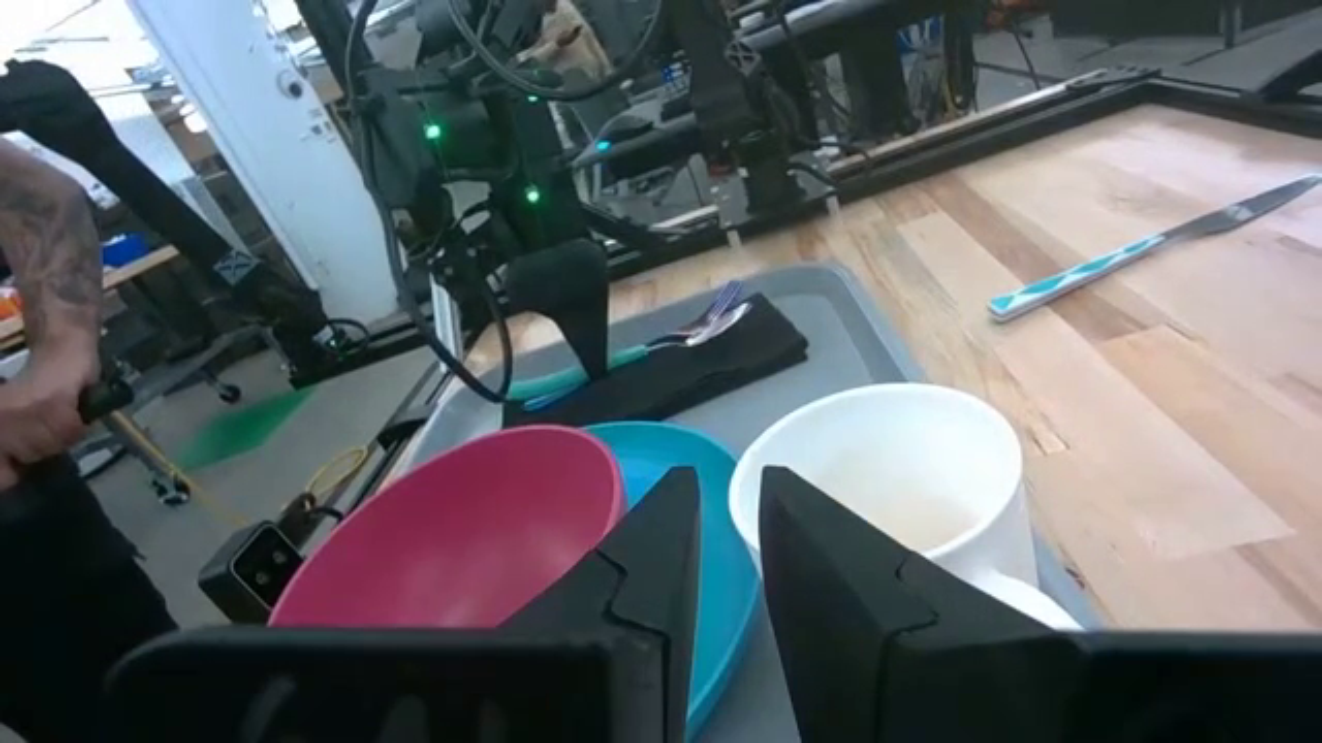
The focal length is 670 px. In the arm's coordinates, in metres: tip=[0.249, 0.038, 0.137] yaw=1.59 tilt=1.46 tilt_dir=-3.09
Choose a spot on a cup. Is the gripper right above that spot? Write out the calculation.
Cup: at (901, 446)
Going straight down, the gripper lands: below the picture
Gap right in the picture ~ 0.050 m
Gap up in the picture ~ 0.111 m
Picture right, in the arm's axes = (cos(yaw), sin(yaw)) = (cos(1.59), sin(1.59)) = (-0.019, 1.000)
Picture up, in the arm's axes = (-sin(yaw), cos(yaw)) = (-1.000, -0.019)
Move = gap right * picture right + gap up * picture up = 0.050 * (-0.019, 1.000) + 0.111 * (-1.000, -0.019) = (-0.112, 0.048) m
Target = tip + move = (0.249, 0.038) + (-0.112, 0.048) = (0.137, 0.086) m
Distance to move = sqrt((-0.112)**2 + 0.048**2) = 0.122 m
Lined up (within 0.02 m)? 0.122 >= 0.02, so no
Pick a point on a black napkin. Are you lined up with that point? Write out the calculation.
Black napkin: at (672, 380)
Going straight down, the gripper lands: below the picture
Gap right in the picture ~ -0.055 m
Gap up in the picture ~ 0.338 m
Picture right, in the arm's axes = (cos(yaw), sin(yaw)) = (cos(1.59), sin(1.59)) = (-0.019, 1.000)
Picture up, in the arm's axes = (-sin(yaw), cos(yaw)) = (-1.000, -0.019)
Move = gap right * picture right + gap up * picture up = -0.055 * (-0.019, 1.000) + 0.338 * (-1.000, -0.019) = (-0.337, -0.061) m
Target = tip + move = (0.249, 0.038) + (-0.337, -0.061) = (-0.088, -0.023) m
Distance to move = sqrt((-0.337)**2 + (-0.061)**2) = 0.342 m
Lined up (within 0.02 m)? 0.342 >= 0.02, so no
